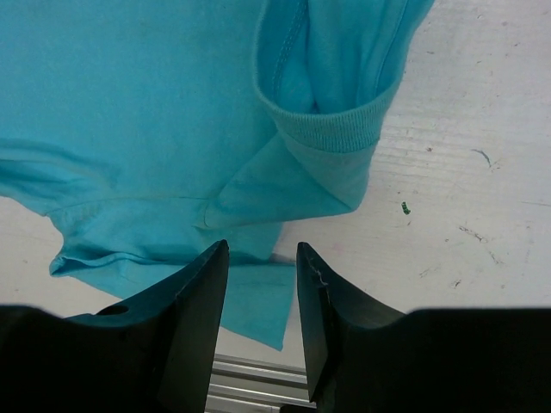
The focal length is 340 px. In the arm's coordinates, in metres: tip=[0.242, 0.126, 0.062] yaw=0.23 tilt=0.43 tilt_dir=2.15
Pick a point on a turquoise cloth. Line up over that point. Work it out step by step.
Turquoise cloth: at (170, 126)
Where the gripper would land: (272, 219)
Error right in the image ≈ -0.058 m
Error up in the image ≈ 0.040 m
Image right, in the arm's axes = (cos(yaw), sin(yaw)) = (cos(0.23), sin(0.23)) = (0.974, 0.228)
Image up, in the arm's axes = (-sin(yaw), cos(yaw)) = (-0.228, 0.974)
Move = error right × image right + error up × image up = -0.058 × (0.974, 0.228) + 0.040 × (-0.228, 0.974) = (-0.066, 0.026) m
Goal = tip + move = (0.242, 0.126) + (-0.066, 0.026) = (0.176, 0.152) m
Distance to move = √((-0.066)² + 0.026²) = 0.071 m
Already lined up (within 0.02 m)? 0.071 ≥ 0.02, so no
